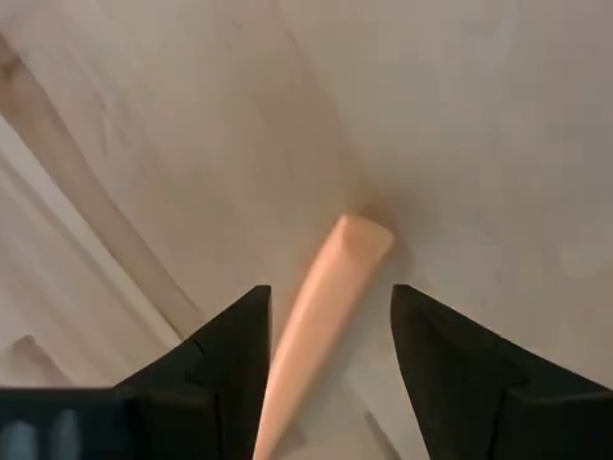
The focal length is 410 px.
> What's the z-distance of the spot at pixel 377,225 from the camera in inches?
5.4 in
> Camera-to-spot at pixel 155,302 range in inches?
5.5 in
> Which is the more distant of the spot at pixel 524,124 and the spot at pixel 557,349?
the spot at pixel 557,349
